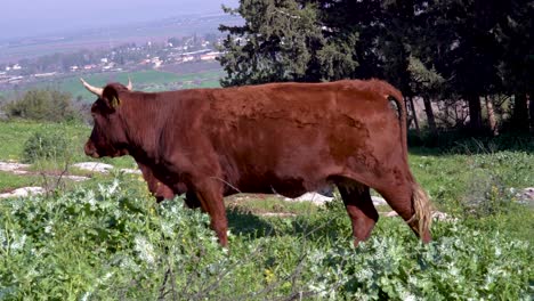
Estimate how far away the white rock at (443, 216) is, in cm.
1096.1
